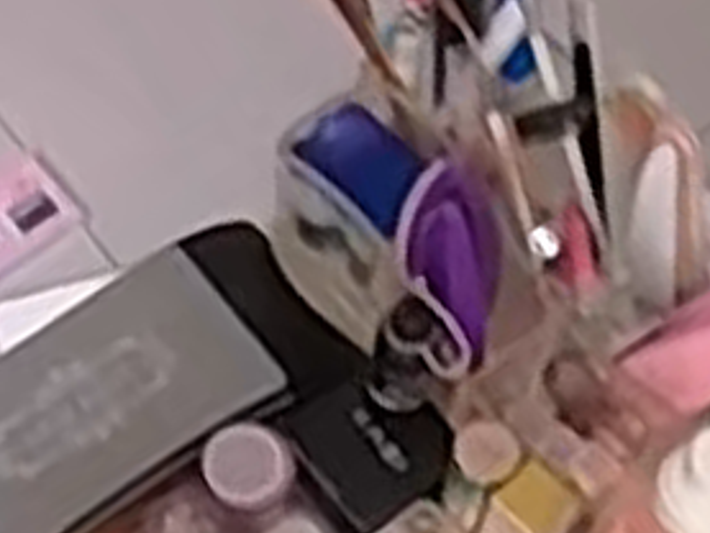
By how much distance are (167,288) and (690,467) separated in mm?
196

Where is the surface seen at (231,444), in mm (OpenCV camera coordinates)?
(-43, 63, 667)

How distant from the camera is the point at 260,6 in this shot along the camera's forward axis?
61.33 inches

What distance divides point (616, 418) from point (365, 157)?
0.142 metres

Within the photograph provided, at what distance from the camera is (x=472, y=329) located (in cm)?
67.2

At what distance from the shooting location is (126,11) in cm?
159.5

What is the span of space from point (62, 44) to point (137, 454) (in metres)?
0.991

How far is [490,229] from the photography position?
2.165ft

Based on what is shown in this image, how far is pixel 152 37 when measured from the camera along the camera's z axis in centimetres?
158.9

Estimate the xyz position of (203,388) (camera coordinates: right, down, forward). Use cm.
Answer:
(-5.4, 4.4, 67.7)

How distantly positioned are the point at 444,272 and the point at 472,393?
0.054 meters

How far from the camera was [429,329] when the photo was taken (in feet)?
2.145

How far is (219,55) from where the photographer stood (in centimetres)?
156.7

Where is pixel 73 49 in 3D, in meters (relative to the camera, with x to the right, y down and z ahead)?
(-0.239, -0.183, 1.602)

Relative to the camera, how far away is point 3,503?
0.654 m

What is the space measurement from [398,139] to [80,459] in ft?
0.568

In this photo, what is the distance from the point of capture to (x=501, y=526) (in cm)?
67.7

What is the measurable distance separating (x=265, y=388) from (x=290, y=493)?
40 mm
